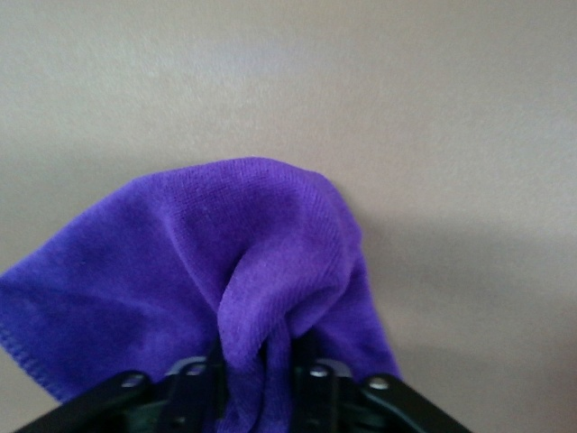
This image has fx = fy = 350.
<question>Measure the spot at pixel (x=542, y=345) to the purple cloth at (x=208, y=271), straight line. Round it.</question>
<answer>0.15 m</answer>
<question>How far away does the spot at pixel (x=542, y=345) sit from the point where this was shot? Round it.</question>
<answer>0.16 m</answer>
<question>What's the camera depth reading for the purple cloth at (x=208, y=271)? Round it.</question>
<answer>0.14 m</answer>
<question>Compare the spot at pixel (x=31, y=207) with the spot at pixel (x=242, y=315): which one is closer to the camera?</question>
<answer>the spot at pixel (x=242, y=315)</answer>
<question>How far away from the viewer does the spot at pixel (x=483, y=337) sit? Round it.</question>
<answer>0.16 m</answer>
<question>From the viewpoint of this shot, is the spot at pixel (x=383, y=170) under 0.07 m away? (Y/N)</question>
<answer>N</answer>
